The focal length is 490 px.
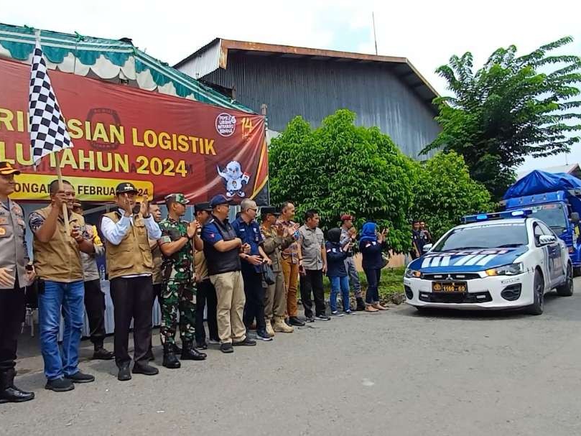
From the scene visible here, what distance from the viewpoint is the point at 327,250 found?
27.3 feet

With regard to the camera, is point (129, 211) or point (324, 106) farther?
point (324, 106)

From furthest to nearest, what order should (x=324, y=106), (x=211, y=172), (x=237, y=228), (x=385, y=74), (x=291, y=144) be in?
(x=385, y=74) → (x=324, y=106) → (x=291, y=144) → (x=211, y=172) → (x=237, y=228)

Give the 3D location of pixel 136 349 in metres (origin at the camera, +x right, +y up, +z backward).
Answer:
(-1.57, -1.33, -4.87)

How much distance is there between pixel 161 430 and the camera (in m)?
3.39

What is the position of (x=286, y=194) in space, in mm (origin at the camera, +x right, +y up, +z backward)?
(-107, 545, -11226)

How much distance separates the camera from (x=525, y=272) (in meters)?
7.38

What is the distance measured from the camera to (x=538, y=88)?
1980 centimetres

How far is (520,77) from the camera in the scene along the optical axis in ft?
65.2

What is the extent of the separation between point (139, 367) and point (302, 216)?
262 inches

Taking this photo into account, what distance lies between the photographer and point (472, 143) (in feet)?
68.4

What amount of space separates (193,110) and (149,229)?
3455mm

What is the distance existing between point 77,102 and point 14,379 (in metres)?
3.49

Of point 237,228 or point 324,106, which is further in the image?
point 324,106

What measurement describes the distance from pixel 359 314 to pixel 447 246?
2016 millimetres

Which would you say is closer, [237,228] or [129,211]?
[129,211]

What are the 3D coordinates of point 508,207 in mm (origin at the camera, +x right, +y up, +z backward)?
(6661, 329, -15229)

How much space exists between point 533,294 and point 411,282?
1.75 m

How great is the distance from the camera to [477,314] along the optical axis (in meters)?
7.78

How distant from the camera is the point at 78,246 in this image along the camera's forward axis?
182 inches

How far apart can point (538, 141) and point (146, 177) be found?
1854 cm

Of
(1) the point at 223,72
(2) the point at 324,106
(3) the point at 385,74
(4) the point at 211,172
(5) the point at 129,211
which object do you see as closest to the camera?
(5) the point at 129,211

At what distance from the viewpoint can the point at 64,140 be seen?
194 inches
